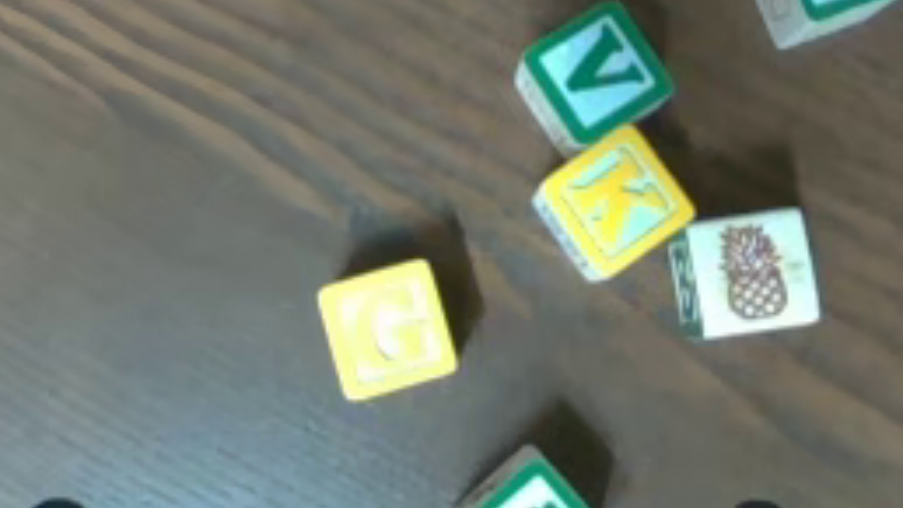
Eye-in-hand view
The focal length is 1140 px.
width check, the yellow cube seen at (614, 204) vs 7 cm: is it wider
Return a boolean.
False

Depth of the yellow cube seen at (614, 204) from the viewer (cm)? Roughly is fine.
29 cm.

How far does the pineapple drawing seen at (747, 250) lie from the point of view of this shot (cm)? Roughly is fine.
29 cm.

